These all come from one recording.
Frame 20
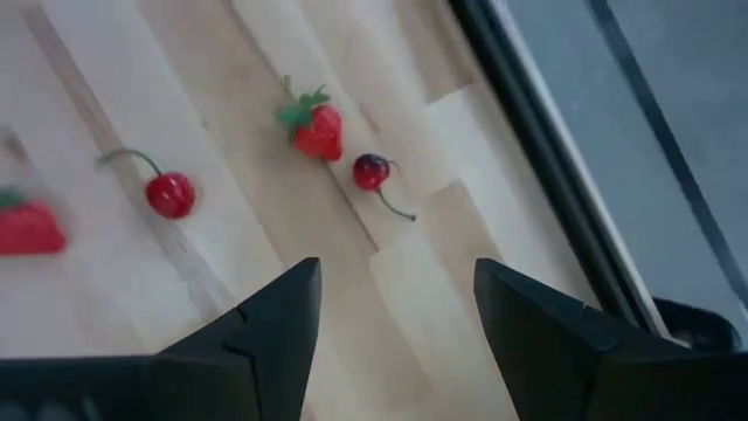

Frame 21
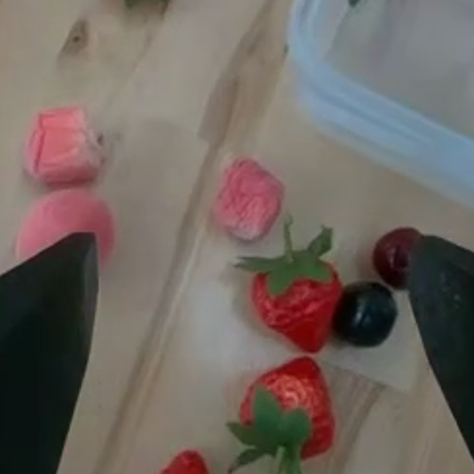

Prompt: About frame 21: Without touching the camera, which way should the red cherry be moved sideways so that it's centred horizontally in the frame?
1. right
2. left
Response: 2

